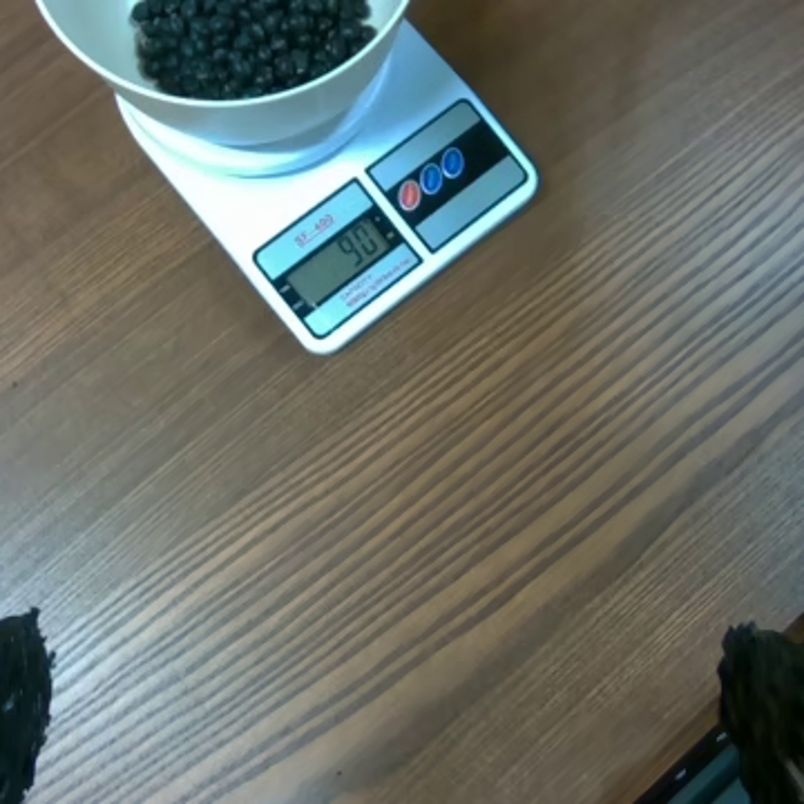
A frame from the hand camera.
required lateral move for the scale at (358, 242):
Left.
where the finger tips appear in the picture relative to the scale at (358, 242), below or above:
Below.
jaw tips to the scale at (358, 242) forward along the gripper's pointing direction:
29.2 cm.
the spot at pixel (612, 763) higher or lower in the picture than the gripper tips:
Lower.
